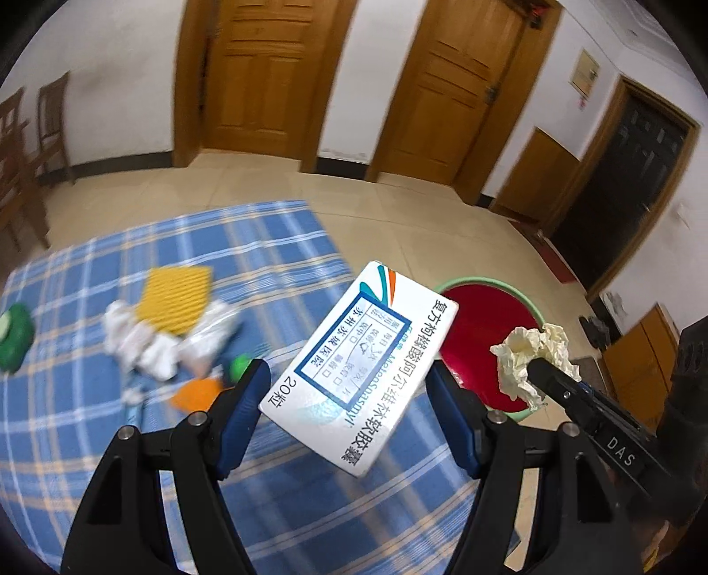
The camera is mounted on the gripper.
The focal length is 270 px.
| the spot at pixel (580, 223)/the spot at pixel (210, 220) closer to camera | spot at pixel (210, 220) |
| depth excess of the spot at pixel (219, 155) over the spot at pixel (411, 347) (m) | 1.49 |
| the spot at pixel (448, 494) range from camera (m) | 0.18 |
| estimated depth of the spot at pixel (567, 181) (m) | 1.80 |
